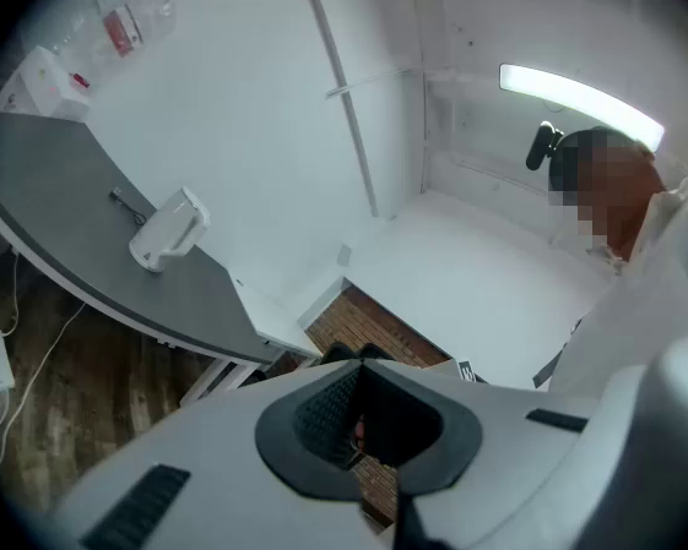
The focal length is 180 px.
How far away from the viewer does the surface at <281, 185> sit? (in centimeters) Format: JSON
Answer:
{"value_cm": 114}
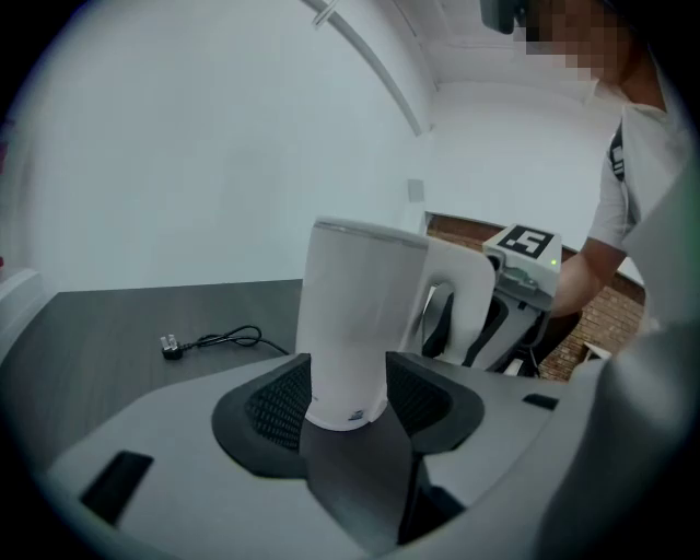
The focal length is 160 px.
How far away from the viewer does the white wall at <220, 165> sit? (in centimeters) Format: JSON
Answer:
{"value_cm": 38}
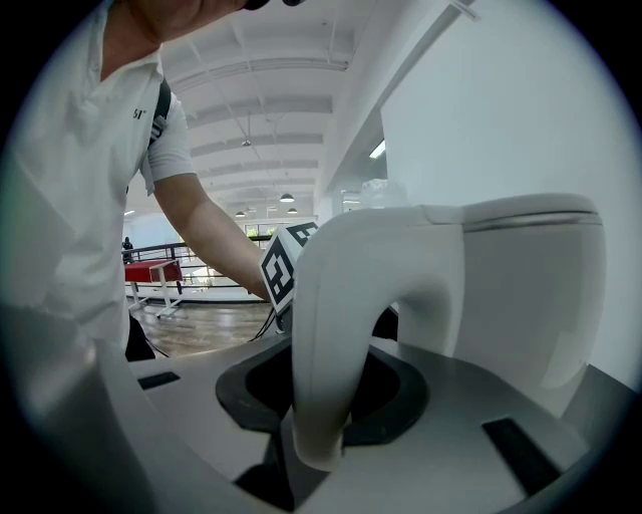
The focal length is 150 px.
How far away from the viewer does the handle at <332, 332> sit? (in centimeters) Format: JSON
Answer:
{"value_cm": 5}
